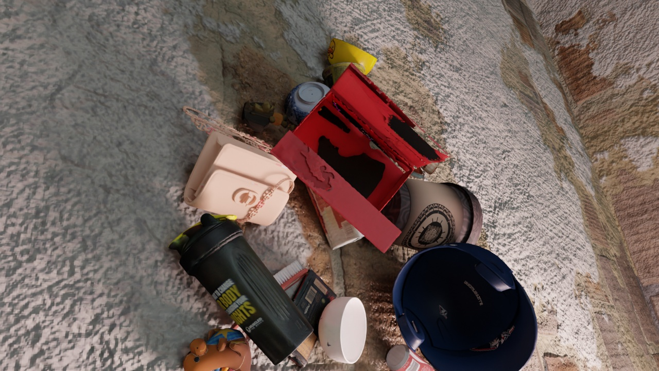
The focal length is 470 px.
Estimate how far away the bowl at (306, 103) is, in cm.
94.2
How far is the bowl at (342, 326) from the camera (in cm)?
78.5
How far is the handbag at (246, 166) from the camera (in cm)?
78.6
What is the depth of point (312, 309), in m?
0.77
